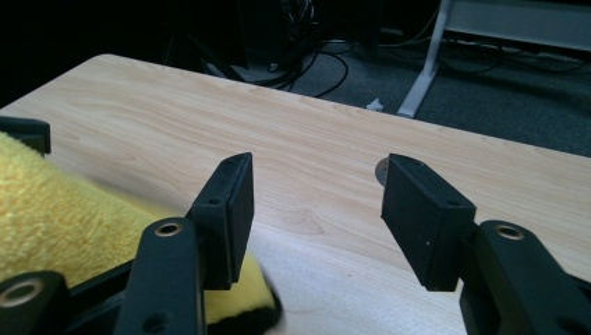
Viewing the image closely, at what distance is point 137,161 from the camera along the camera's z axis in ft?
1.10

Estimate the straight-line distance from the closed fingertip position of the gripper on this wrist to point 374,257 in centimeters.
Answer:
14.9

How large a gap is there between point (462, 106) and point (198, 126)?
130.1cm

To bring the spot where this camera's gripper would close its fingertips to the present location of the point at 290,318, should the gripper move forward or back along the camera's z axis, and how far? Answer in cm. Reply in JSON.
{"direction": "forward", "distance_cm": 9.9}

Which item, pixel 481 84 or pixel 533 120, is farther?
pixel 481 84

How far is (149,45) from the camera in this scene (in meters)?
1.27

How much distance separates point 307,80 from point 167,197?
4.524ft

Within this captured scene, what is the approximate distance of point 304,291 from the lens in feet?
0.73

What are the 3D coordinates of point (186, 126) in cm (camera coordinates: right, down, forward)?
(-13.4, -5.0, 37.2)

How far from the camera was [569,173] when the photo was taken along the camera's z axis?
0.27m

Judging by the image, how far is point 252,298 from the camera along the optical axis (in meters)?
0.21

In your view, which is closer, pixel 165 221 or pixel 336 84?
pixel 165 221

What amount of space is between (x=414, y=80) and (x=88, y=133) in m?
1.46

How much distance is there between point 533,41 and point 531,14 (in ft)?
0.34

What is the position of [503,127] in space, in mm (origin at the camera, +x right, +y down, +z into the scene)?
(845, -160, 1217)

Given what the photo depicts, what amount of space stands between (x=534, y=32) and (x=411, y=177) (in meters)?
1.50

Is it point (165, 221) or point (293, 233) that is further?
point (293, 233)

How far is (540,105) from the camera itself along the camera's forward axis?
1.29 m

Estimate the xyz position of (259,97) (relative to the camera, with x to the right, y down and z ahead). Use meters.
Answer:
(-0.046, -0.093, 0.402)

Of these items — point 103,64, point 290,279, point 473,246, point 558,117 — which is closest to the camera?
point 473,246

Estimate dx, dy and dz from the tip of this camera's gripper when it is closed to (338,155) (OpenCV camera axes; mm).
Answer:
(36, -19, 202)

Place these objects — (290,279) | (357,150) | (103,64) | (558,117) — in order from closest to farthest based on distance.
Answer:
(290,279) → (357,150) → (103,64) → (558,117)

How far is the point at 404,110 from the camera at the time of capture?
1.28 meters

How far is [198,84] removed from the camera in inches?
17.21

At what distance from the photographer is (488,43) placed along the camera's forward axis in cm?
160.6

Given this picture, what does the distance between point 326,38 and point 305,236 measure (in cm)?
178.7

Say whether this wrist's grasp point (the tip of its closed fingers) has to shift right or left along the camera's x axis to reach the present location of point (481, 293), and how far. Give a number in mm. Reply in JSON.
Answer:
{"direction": "right", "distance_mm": 32}
